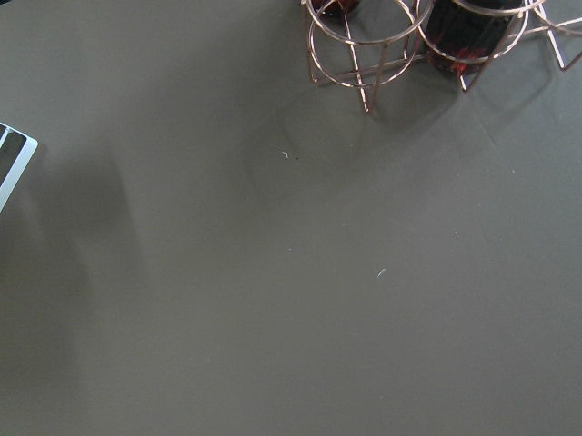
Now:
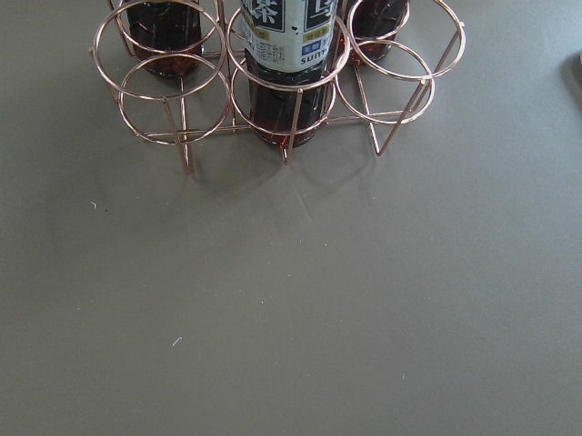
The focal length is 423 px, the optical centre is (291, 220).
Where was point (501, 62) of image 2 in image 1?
out of view
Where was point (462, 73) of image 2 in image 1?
out of view
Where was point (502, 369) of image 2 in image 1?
out of view
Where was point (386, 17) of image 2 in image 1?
out of view
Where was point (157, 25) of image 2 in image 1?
out of view
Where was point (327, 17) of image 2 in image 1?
out of view
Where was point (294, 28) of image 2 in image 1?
out of view
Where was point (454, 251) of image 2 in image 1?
out of view
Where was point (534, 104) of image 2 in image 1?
out of view
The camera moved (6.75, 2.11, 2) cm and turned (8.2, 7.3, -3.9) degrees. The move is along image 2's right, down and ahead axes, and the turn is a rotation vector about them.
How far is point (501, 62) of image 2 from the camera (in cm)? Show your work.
In image 1: out of view, so can't triangulate
Estimated depth ≈ 45.8 cm
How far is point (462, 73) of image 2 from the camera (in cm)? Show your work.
In image 1: out of view, so can't triangulate
Estimated depth ≈ 44.8 cm
